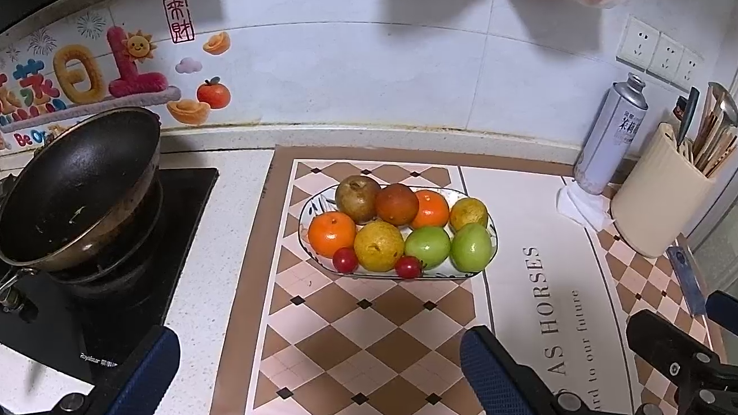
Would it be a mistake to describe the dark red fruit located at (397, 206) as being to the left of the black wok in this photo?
yes
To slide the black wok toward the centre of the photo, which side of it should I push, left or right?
left
